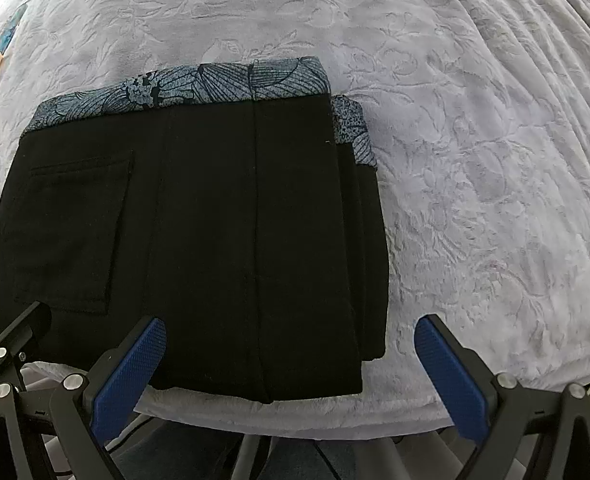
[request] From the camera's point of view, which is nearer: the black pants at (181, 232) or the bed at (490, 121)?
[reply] The black pants
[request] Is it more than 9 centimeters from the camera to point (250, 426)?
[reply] Yep
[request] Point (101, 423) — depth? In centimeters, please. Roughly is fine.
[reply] ~6 centimeters
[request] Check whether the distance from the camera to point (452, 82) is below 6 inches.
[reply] Nope
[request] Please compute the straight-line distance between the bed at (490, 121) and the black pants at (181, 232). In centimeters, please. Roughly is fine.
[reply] ~26 centimeters
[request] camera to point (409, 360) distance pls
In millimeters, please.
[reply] ~180 millimeters
